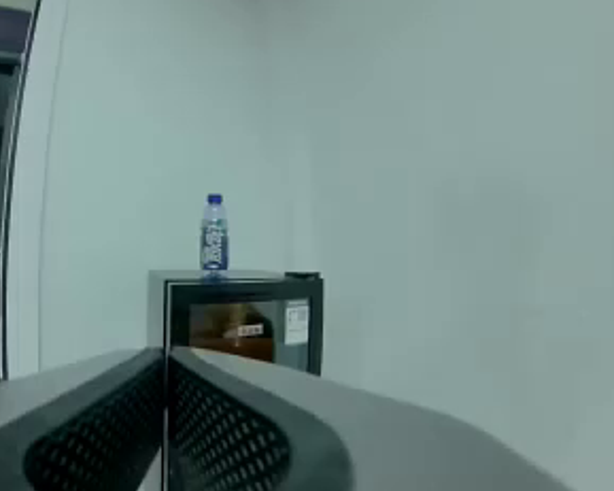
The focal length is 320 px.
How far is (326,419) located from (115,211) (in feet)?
3.328

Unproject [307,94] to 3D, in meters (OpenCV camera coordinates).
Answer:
(0.030, -0.631, 1.313)

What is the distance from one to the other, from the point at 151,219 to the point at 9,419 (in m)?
1.038

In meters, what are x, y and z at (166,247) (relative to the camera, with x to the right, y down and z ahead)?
(-0.464, 0.017, 1.017)

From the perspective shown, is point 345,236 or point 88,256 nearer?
point 88,256

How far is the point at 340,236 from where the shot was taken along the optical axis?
49.00 inches

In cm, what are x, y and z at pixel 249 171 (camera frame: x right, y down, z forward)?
(-22.4, -30.4, 129.4)

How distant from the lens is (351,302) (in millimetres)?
1212

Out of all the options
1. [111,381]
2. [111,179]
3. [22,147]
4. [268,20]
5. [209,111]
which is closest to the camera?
[111,381]

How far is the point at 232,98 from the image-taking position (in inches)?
49.14

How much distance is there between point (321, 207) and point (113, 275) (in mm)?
813

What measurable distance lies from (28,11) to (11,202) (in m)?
0.901

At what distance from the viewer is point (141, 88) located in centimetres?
94.6

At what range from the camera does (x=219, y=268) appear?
0.775m

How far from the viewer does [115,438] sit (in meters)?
0.074

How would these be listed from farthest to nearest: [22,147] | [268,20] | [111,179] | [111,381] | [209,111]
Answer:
1. [268,20]
2. [209,111]
3. [111,179]
4. [22,147]
5. [111,381]

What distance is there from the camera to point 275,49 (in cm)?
135.9

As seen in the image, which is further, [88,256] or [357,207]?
[357,207]

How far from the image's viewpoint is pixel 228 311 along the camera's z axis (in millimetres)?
689

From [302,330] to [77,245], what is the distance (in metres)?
0.691

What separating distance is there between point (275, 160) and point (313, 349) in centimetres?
85.6

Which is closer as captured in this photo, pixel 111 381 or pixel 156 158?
pixel 111 381

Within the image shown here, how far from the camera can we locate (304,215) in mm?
1320
